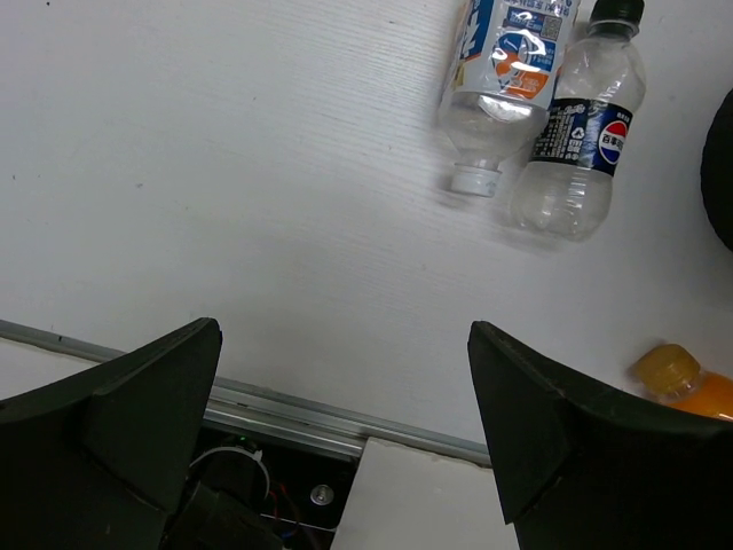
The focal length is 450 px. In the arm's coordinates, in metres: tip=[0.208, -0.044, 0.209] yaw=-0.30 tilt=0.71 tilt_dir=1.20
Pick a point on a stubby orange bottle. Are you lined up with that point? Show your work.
Stubby orange bottle: at (687, 384)
Going straight down, the gripper lands at: (337, 254)
Gap right in the picture ≈ 0.259 m
Gap up in the picture ≈ -0.093 m
Picture right, in the arm's axes = (cos(yaw), sin(yaw)) = (cos(-0.30), sin(-0.30)) = (0.955, -0.296)
Picture up, in the arm's axes = (-sin(yaw), cos(yaw)) = (0.296, 0.955)
Move = gap right · picture right + gap up · picture up = 0.259 · (0.955, -0.296) + (-0.093) · (0.296, 0.955) = (0.220, -0.165) m
Target = tip + move = (0.208, -0.044) + (0.220, -0.165) = (0.428, -0.209) m
Distance to move = √(0.220² + (-0.165)²) = 0.275 m
Lined up (within 0.02 m)? 0.275 ≥ 0.02, so no
